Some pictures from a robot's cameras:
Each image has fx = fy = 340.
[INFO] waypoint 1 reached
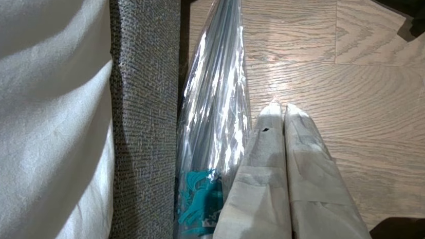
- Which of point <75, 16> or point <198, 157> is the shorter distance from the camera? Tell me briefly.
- Looks like point <75, 16>.
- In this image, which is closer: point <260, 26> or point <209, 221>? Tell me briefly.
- Looks like point <209, 221>.
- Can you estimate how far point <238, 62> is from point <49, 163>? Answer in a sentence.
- I'd say 42.6 cm.
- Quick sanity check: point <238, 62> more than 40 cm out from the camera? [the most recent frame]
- Yes.
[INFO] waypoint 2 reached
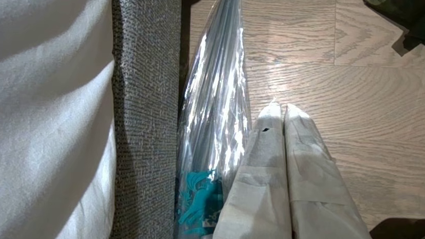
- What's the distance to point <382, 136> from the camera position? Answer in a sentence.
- Its depth is about 56.7 cm.
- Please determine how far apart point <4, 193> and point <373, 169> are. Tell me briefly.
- Best guess: 55.6 cm.
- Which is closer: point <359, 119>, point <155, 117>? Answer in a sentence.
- Point <155, 117> is nearer.
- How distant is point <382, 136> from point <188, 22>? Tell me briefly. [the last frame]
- Best guess: 40.9 cm.
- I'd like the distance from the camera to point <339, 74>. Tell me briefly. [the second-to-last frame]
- Around 58.0 cm.
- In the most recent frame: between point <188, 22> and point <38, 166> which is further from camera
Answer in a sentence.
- That would be point <188, 22>.
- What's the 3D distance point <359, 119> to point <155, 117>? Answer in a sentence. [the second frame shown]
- That's roughly 37.7 cm.
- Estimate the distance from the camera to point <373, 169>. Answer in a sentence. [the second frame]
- It's 56.6 cm away.
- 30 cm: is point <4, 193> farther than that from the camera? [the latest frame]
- No.
